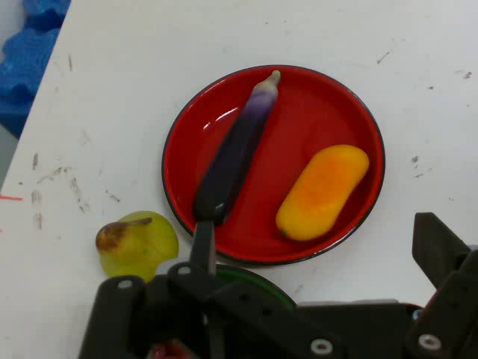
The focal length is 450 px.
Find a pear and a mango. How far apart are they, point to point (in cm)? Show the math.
Pear: at (138, 243), depth ≈ 42.1 cm
Mango: at (322, 191), depth ≈ 44.2 cm
Offset in the image plane ≈ 18.1 cm
Depth offset = 44.2 − 42.1 = 2.1 cm
Distance = √(offset in the image plane² + depth offset²) = √(18.1² + 2.1²) = 18.2 cm
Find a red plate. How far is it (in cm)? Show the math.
Position in the image: (180, 141)
Edge pixels: (162, 165), (384, 165)
Size in pixels = 384 − 162 = 222 px
Real size ≈ 22.4 cm
Distance = focal length × real size ÷ size in pixels = 450 × 22.4 ÷ 222 = 45.4 cm
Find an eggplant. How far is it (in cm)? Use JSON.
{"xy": [234, 154], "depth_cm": 48.4}
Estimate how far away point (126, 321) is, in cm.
11.0
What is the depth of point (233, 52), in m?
0.587
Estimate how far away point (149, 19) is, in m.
0.629
